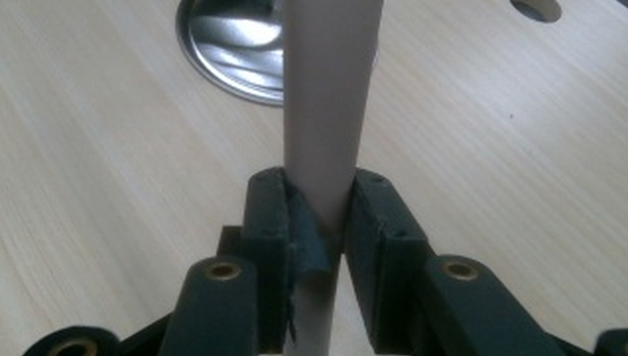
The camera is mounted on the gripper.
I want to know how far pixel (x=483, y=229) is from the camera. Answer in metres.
around 0.269 m
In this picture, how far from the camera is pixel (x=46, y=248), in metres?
around 0.203 m
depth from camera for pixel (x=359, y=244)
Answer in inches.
around 3.5 in
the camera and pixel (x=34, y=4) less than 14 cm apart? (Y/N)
N
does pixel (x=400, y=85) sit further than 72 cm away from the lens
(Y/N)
N
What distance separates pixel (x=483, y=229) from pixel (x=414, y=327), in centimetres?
around 20.9 cm
